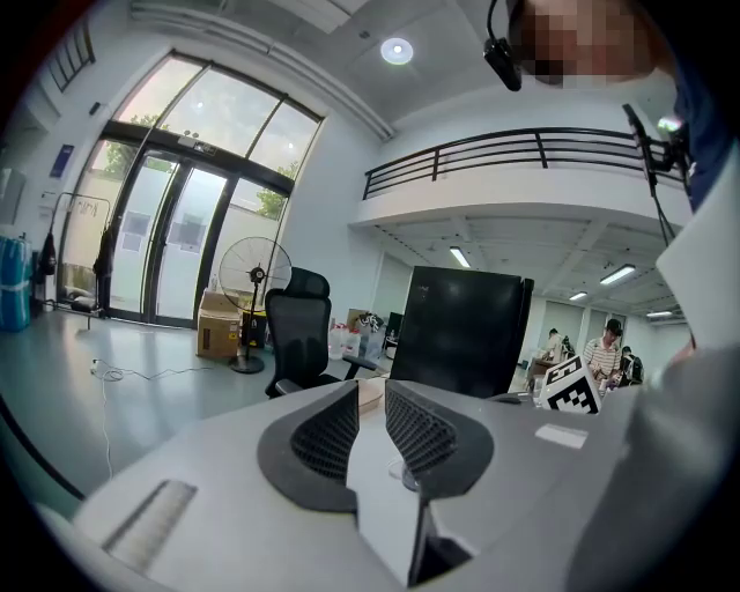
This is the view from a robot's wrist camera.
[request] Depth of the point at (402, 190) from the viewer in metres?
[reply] 2.46 m
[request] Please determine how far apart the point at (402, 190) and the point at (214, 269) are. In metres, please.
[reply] 3.09 m
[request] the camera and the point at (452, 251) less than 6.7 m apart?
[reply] yes
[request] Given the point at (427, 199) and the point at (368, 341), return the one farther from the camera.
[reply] the point at (368, 341)
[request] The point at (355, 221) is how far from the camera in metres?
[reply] 3.13 m
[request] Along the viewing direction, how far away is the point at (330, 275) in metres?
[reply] 3.15 m
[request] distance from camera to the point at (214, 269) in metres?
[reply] 2.05 m
